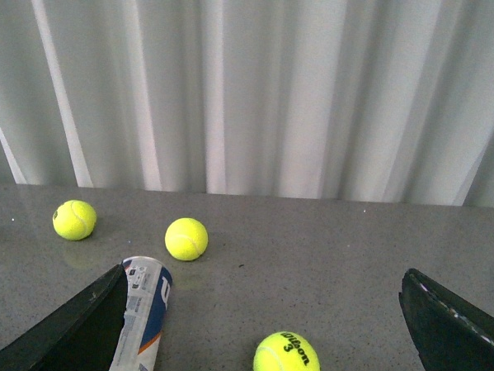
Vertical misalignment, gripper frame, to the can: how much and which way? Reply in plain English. Measured in the wrist cam image, the can's vertical distance from the end effector's aim line is 21.2 cm down.
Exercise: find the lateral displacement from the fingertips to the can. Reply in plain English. The horizontal offset in the image from the tool tip to the can is 10.6 cm to the left.
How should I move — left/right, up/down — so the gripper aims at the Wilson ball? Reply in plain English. To line the gripper up with the Wilson ball, it should move 4.4 cm to the right and 21.5 cm down.
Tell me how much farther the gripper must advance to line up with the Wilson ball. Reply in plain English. Projected onto the approach axis, the distance from the fingertips to the Wilson ball comes to 11.4 cm.
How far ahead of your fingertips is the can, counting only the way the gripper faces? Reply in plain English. For the fingertips to be even with the can, the arm must advance 16.5 cm.
